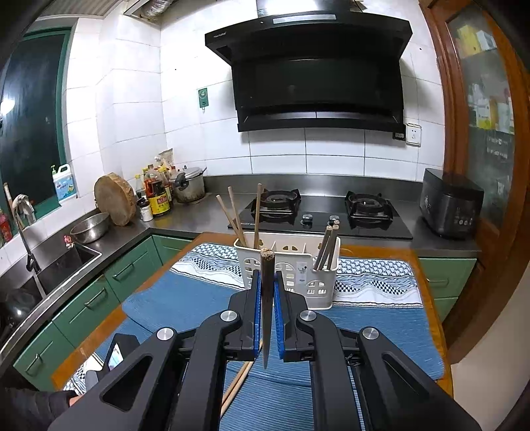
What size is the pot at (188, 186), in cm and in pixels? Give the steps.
True size ~ 21.0 cm
Edges: (188, 202), (190, 167)
Size in pixels = sqrt((190 - 188)**2 + (202 - 167)**2) = 35 px
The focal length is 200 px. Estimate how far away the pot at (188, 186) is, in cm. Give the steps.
Distance from the camera = focal length * true size / size in pixels = 200 * 21.0 / 35 = 120.0 cm
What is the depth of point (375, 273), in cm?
45.3
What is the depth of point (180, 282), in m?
0.501
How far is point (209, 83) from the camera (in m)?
1.015
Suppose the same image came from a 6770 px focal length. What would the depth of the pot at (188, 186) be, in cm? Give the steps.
Distance from the camera = focal length * true size / size in pixels = 6770 * 21.0 / 35 = 4062.0 cm
